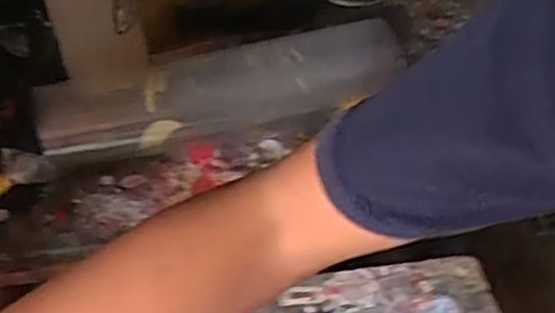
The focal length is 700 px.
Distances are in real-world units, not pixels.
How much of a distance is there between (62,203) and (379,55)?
0.300 m

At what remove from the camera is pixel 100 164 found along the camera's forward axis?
0.593 m

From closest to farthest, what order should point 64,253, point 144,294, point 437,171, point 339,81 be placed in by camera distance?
1. point 437,171
2. point 144,294
3. point 64,253
4. point 339,81

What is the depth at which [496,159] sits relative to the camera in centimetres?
30.2

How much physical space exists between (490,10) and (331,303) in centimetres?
23.8

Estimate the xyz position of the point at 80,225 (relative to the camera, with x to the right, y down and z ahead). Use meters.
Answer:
(-0.163, 0.057, 0.570)

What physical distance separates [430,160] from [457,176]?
0.013 m

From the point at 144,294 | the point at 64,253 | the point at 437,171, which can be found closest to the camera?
the point at 437,171

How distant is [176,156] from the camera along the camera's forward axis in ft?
1.986

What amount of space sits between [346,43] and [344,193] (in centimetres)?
29.7

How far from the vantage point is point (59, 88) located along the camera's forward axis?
592 mm

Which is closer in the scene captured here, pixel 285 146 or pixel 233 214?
pixel 233 214

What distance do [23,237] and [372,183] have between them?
1.134 feet

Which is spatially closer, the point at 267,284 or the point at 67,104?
the point at 267,284

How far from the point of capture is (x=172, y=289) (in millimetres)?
362

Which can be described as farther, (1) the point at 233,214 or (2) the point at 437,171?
(1) the point at 233,214

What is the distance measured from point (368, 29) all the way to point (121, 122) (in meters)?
0.230

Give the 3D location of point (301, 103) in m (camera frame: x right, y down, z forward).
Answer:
(0.021, -0.047, 0.617)

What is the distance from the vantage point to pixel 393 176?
0.328 meters

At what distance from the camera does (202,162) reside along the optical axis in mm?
609

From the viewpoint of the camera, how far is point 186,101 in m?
0.591

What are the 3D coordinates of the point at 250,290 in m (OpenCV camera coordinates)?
(-0.015, 0.073, 0.387)

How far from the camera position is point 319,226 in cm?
37.5
